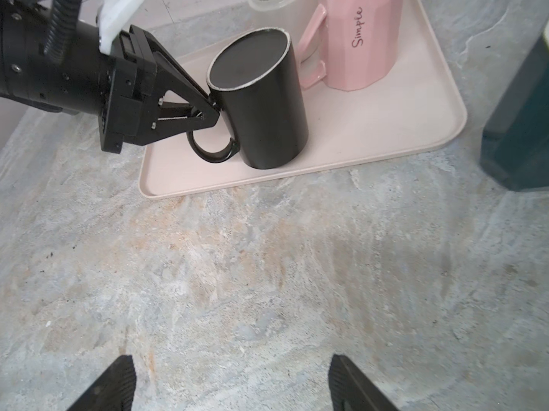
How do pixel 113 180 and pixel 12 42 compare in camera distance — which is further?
pixel 113 180

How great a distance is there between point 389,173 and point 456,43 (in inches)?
6.83

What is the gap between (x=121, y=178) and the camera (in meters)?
0.384

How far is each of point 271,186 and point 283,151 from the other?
41 millimetres

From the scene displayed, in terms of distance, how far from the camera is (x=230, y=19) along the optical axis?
0.500 metres

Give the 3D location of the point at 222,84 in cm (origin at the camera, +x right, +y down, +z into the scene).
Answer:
(-5.2, -10.6, 24.4)

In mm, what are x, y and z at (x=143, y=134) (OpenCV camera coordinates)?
(-123, -61, 225)

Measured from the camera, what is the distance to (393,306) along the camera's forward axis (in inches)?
9.29

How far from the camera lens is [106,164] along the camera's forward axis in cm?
41.0

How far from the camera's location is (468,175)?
27.3 cm

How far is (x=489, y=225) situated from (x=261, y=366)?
0.746 ft

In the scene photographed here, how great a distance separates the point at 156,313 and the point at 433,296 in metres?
0.273

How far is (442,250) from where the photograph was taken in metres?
0.249

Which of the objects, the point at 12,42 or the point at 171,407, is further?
the point at 171,407

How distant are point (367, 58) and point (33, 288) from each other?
538mm

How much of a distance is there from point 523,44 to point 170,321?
46.0 cm

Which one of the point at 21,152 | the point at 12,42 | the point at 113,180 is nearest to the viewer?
the point at 12,42

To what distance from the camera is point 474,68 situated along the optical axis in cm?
32.1

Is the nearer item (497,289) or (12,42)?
(12,42)

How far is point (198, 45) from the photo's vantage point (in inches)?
19.14

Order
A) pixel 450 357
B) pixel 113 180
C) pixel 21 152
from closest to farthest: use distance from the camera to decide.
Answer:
1. pixel 450 357
2. pixel 113 180
3. pixel 21 152

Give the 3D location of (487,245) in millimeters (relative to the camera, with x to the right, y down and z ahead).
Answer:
(172, 32, 245)

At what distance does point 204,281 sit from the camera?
27.9 cm
